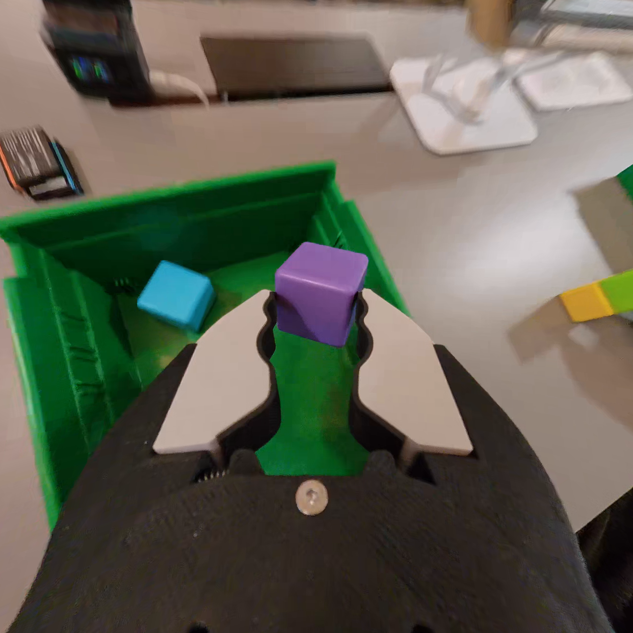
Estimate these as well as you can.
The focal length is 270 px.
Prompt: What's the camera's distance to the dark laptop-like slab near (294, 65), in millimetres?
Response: 364 mm

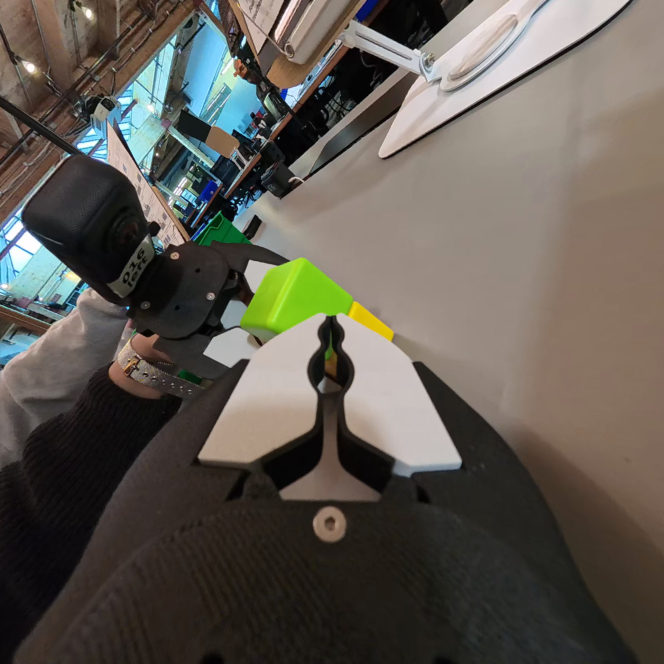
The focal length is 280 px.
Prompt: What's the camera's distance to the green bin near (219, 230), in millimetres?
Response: 443 mm

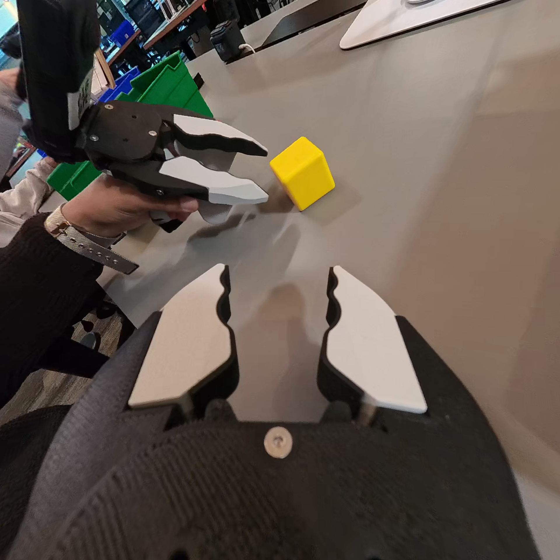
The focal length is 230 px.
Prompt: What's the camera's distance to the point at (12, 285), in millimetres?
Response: 237 mm

